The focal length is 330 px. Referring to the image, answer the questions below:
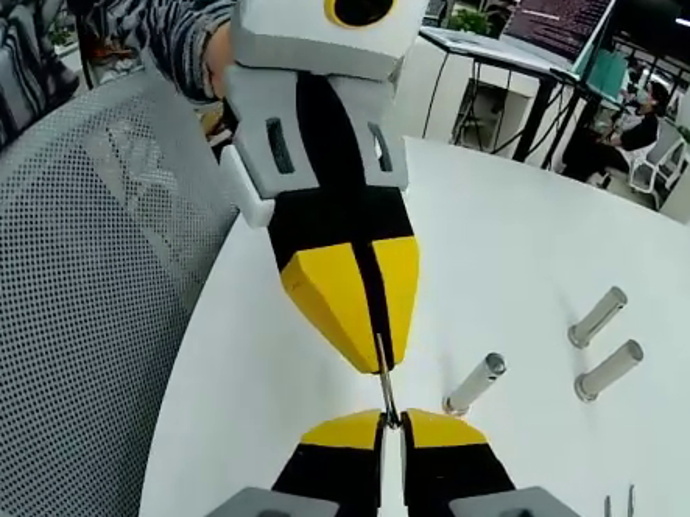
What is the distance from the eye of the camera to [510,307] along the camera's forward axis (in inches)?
10.19

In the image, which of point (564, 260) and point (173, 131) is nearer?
point (173, 131)

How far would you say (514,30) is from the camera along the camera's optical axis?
1.828 ft

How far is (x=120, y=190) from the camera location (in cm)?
19.4

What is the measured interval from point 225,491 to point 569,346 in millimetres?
284

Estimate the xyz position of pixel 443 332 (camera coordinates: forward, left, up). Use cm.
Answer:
(23.6, -7.3, -5.6)

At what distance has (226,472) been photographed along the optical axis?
0.495ft

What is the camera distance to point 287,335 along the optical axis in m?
0.223

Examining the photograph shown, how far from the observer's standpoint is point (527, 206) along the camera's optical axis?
38.4 cm

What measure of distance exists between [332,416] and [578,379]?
0.652 feet

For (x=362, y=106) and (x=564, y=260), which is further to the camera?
(x=564, y=260)

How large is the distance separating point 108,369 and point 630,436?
399mm

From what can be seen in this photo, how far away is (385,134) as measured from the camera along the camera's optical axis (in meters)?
0.136

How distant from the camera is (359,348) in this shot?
0.104 meters

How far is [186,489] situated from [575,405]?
27.8 centimetres

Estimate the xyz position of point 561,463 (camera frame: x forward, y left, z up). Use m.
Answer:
(0.159, -0.147, -0.144)

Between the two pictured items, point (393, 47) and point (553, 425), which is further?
point (553, 425)
